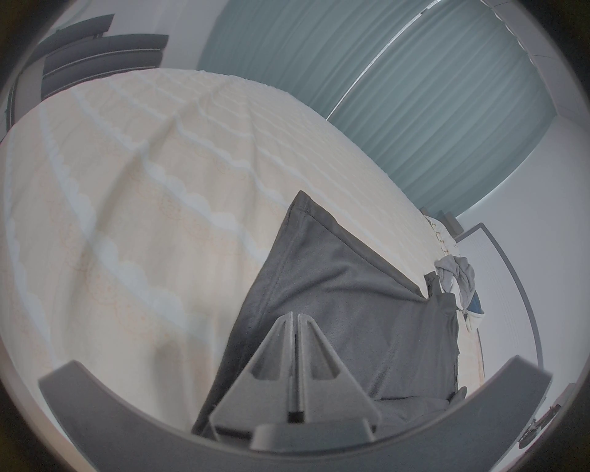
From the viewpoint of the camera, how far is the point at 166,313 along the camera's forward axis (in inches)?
2.86

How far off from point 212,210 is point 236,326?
0.09 meters

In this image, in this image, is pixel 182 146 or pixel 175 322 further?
pixel 182 146

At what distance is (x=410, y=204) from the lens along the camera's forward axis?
959mm

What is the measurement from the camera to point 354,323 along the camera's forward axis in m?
0.14

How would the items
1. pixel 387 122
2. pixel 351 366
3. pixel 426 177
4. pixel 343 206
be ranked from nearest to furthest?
pixel 351 366 → pixel 343 206 → pixel 387 122 → pixel 426 177

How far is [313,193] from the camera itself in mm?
235

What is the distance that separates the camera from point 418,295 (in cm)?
24.6

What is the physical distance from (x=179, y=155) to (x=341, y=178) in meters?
0.32

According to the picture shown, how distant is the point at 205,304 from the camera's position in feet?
0.29

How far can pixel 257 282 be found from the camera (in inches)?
4.49

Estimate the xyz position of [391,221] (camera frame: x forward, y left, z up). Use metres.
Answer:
(0.406, -0.275, 0.042)

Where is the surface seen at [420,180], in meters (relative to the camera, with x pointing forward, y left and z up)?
(1.247, -1.226, 0.536)

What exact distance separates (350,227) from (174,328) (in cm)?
24.3

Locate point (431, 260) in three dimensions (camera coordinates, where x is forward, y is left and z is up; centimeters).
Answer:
(50.6, -54.5, -9.6)

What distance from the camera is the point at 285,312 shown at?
0.365ft

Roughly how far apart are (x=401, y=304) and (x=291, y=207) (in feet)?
0.70

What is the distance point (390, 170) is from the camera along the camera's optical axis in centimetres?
129.9

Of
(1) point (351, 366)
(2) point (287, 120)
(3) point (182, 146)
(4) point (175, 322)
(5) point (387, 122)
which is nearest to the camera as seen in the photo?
(4) point (175, 322)

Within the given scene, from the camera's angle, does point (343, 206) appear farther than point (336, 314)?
Yes

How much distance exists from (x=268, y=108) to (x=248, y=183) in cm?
38.3

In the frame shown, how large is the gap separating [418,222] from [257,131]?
911 millimetres

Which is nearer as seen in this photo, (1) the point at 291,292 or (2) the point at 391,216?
(1) the point at 291,292
